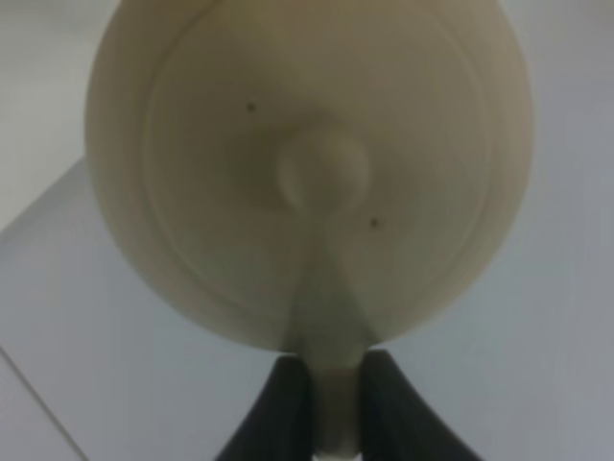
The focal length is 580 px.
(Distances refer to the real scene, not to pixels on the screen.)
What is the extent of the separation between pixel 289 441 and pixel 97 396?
0.28 m

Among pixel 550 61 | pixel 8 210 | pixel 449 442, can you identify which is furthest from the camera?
pixel 8 210

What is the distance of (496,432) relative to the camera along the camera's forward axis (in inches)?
12.18

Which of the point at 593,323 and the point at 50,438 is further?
the point at 50,438

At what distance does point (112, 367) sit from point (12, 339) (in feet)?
0.21

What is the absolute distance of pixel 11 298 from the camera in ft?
1.09

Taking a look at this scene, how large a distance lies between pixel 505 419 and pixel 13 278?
10.90 inches

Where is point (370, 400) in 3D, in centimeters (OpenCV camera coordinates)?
(1.0, 2.8, 9.8)

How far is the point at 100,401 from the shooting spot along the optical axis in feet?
1.09

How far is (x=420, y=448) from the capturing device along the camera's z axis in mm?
81

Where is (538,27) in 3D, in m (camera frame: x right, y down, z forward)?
(0.097, -0.086, 0.250)

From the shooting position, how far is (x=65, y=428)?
34.2 centimetres

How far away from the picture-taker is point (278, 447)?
0.273ft

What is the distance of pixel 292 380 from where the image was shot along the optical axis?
0.337 feet

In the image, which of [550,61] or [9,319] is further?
[9,319]

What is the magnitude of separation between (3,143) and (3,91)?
3.9 cm

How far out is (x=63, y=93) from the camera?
22.9 cm
